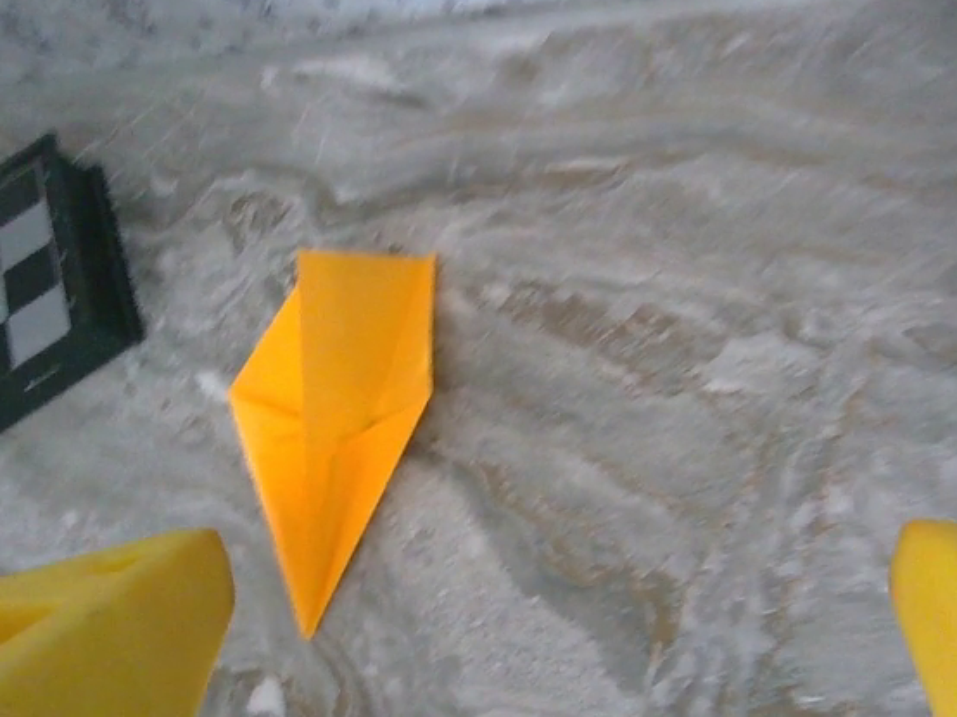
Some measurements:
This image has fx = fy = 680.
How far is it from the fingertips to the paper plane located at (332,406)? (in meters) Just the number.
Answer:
0.282
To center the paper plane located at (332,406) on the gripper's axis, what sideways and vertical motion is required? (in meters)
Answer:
left 0.116 / down 0.126
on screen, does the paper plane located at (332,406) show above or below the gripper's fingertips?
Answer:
above
